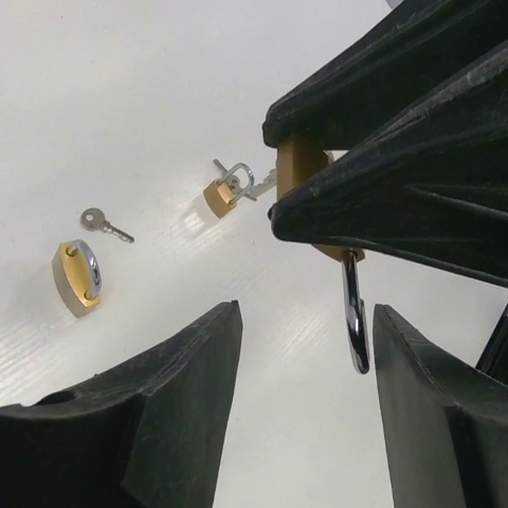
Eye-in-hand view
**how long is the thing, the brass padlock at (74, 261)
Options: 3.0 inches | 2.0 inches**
2.0 inches

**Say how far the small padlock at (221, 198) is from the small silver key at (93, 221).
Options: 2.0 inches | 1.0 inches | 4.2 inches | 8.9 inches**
4.2 inches

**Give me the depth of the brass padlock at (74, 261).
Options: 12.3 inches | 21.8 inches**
12.3 inches

